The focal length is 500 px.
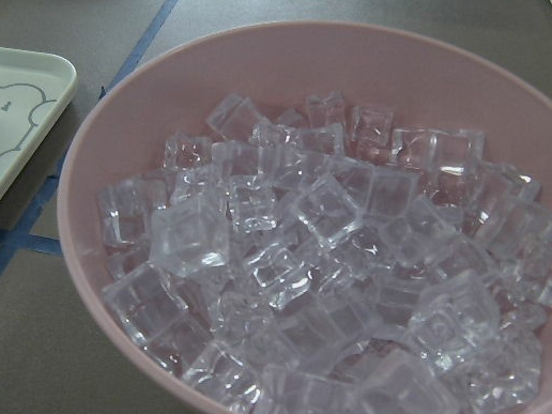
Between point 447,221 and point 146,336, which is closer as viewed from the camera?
point 146,336

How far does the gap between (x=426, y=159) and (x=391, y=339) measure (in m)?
0.10

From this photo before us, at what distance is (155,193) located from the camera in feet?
0.65

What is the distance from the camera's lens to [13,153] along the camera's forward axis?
0.31 metres

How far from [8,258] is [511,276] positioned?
0.24 m

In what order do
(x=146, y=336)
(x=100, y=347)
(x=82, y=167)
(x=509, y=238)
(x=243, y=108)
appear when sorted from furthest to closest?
1. (x=243, y=108)
2. (x=100, y=347)
3. (x=509, y=238)
4. (x=82, y=167)
5. (x=146, y=336)

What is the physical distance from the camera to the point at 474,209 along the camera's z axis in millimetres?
228

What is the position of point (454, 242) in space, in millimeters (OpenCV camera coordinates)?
(73, 15, 205)

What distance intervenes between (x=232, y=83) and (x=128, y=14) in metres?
0.23

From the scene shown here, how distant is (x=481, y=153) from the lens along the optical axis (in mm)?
238

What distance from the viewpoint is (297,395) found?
0.15m

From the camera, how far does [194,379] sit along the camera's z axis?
5.97 inches

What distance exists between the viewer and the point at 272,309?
183 mm

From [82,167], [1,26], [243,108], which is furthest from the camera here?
[1,26]

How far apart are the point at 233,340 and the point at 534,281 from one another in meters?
0.12

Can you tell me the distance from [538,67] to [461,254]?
0.28 metres

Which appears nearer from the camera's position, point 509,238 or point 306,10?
point 509,238

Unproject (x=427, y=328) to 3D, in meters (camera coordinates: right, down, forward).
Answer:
(0.053, 0.043, 0.175)

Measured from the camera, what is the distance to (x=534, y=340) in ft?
0.57

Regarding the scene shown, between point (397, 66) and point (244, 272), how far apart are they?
134 millimetres

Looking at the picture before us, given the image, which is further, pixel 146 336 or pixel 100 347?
pixel 100 347

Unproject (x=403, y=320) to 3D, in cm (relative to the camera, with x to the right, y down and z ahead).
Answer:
(5.0, 4.4, 19.4)

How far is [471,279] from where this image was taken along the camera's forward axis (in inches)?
7.41
